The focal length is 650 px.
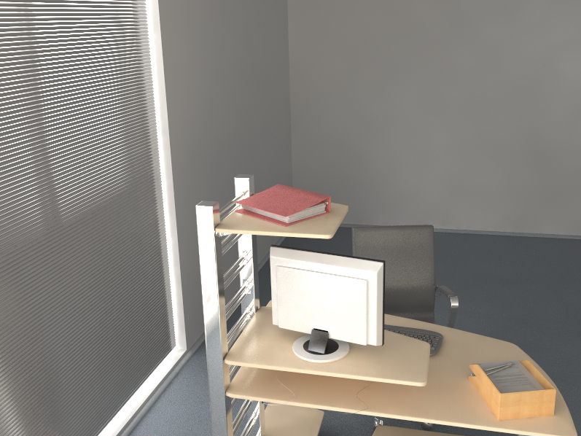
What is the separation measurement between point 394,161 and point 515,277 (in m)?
1.85

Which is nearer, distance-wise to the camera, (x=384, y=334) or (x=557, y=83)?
(x=384, y=334)

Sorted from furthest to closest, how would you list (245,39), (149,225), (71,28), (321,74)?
(321,74) > (245,39) > (149,225) > (71,28)

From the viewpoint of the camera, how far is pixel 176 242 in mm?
4317

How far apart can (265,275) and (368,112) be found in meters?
2.14

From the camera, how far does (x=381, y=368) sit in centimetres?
264

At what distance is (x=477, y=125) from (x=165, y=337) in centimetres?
396

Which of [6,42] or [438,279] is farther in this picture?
[438,279]

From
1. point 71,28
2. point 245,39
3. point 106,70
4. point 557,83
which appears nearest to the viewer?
point 71,28

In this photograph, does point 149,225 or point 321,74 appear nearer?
point 149,225

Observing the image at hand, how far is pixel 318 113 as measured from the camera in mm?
6976

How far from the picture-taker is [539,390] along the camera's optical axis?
8.32 feet

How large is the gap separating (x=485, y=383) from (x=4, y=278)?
2062 mm

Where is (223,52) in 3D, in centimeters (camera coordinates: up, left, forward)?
(128, 52, 497)

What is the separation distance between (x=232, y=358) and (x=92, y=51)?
1748 millimetres

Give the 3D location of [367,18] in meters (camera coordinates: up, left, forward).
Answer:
(2.03, -0.79, 6.56)

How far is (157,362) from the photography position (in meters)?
4.25

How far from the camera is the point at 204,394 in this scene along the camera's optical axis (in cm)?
410

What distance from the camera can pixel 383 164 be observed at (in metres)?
6.97

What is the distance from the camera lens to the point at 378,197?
709 centimetres

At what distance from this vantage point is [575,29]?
241 inches

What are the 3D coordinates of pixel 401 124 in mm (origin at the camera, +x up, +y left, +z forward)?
(983, -1161, 6793)

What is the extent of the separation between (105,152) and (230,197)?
1.88 meters
